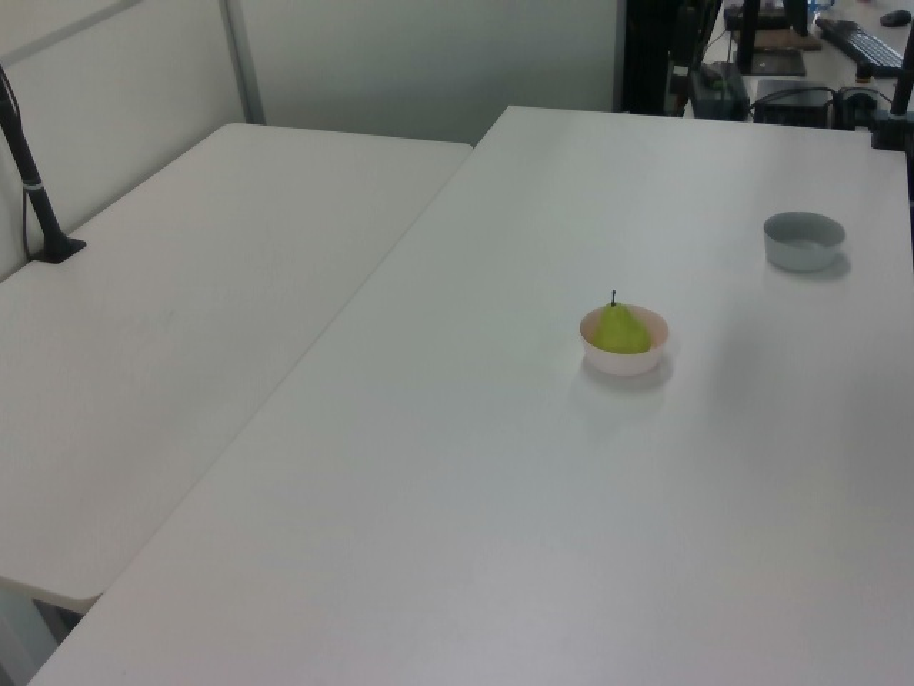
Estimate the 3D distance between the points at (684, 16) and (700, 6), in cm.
3.2
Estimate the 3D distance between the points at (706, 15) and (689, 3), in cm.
3.0
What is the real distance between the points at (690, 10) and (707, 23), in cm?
4.7
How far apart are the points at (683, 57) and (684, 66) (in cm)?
2.1
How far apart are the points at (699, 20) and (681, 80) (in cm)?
7.5
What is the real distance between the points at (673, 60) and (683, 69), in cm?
2.5
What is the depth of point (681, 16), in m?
0.973
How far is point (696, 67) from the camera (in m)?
1.108
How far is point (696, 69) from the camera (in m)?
1.109
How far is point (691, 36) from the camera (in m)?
0.979
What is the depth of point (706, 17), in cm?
100.8
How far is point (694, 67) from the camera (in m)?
1.108
